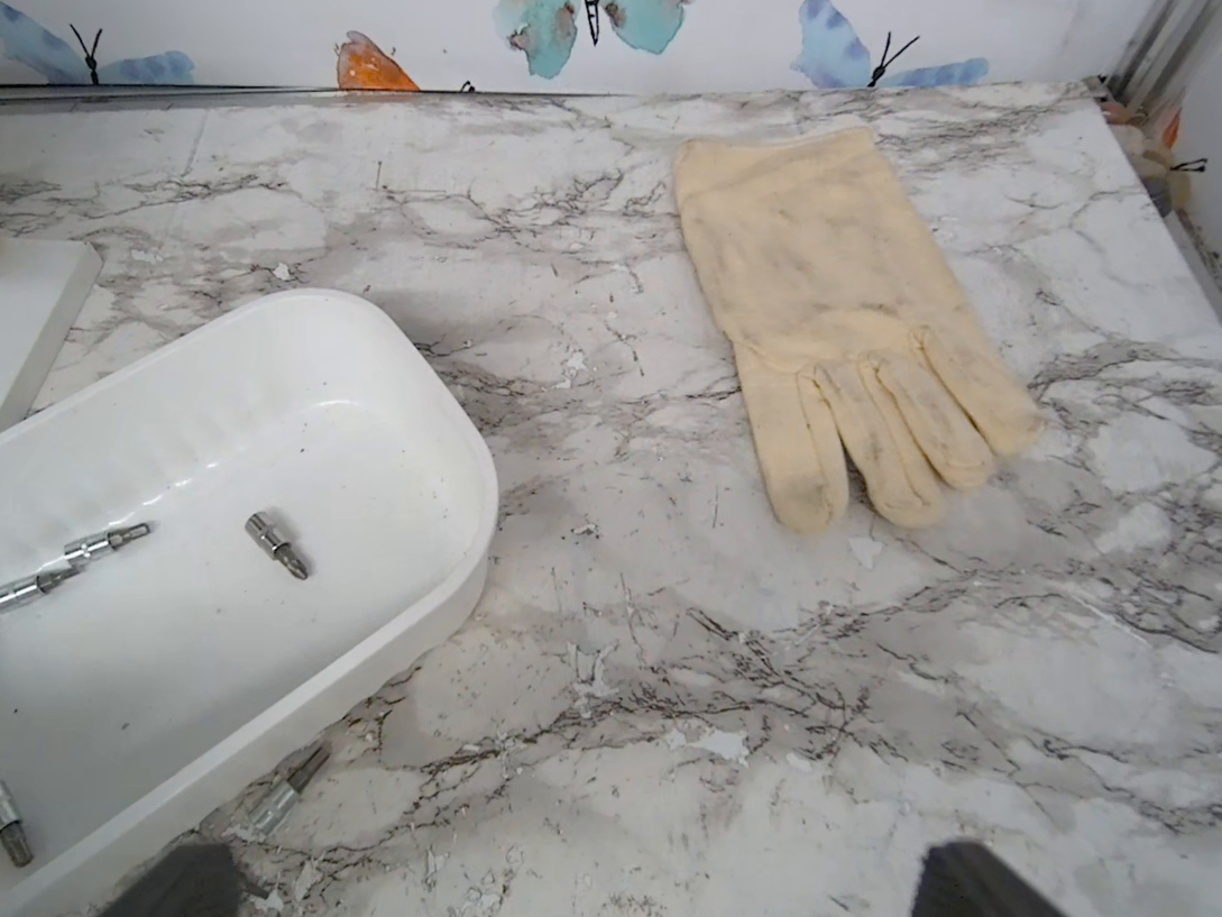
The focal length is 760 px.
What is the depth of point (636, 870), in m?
0.278
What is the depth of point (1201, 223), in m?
0.485
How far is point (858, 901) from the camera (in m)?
0.271
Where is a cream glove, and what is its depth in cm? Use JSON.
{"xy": [869, 364], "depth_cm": 37.6}
